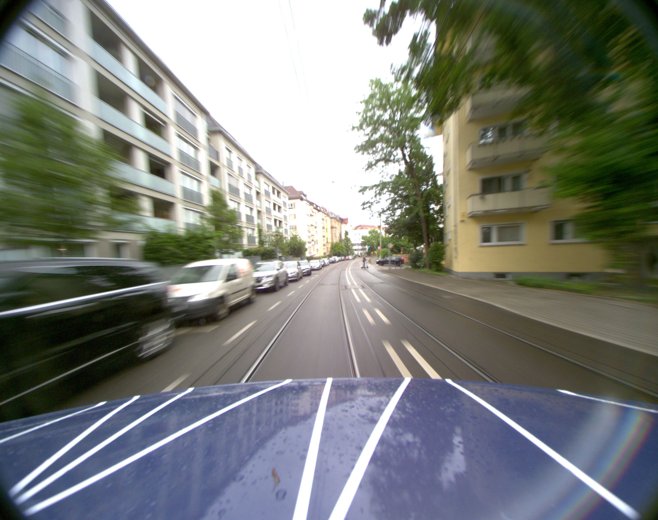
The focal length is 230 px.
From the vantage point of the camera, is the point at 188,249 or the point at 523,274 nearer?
the point at 188,249

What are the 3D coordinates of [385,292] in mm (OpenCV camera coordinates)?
(2824, 1527, 11840)

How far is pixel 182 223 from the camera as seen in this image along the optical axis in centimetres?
1744

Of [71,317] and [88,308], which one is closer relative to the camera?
[71,317]

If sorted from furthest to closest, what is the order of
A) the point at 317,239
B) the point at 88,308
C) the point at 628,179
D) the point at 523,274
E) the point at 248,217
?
the point at 317,239 > the point at 248,217 > the point at 523,274 > the point at 628,179 > the point at 88,308

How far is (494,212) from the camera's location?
507 inches

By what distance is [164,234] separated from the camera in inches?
521

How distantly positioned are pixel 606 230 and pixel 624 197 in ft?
3.79

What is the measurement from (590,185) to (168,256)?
1784 centimetres

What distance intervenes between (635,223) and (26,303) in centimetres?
1426

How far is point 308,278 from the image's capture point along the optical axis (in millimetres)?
21040

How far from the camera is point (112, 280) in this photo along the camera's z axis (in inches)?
139

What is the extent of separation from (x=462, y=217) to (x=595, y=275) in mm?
7190

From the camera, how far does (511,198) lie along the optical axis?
493 inches

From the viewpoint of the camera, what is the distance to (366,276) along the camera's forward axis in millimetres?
22093

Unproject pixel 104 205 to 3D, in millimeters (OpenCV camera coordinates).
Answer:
(-8351, -2113, 8544)

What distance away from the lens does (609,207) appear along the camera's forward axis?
22.7ft

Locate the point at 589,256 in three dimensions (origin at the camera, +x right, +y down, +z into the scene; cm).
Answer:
(1396, -34, 1245)

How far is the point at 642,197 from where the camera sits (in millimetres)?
6671

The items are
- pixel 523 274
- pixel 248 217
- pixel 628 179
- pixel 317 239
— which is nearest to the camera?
pixel 628 179

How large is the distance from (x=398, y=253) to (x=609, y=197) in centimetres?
4403

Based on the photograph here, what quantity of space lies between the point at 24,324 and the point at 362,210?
2298 cm

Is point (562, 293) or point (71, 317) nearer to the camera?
point (71, 317)
